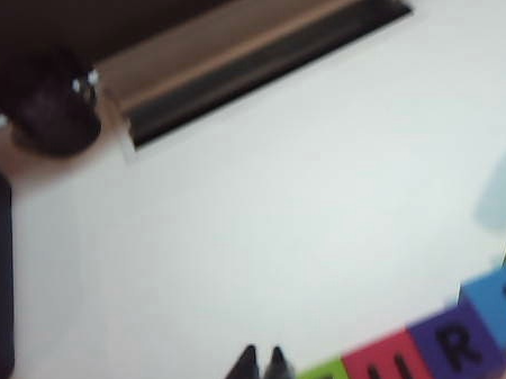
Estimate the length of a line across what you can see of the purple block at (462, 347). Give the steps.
Actual size ≈ 4.8 cm
Edge pixels: (427, 365), (489, 334)
Size in pixels = √((489 − 427)² + (365 − 334)²) = 69 px
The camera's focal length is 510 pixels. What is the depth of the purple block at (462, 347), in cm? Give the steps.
Distance = focal length × actual size ÷ size in pixels = 510 × 4.8 ÷ 69 = 35.5 cm
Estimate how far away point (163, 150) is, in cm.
57.2
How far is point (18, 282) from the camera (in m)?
0.505
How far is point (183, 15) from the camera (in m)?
0.615
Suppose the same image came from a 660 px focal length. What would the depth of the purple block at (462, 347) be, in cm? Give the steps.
Distance = focal length × actual size ÷ size in pixels = 660 × 4.8 ÷ 69 = 45.9 cm
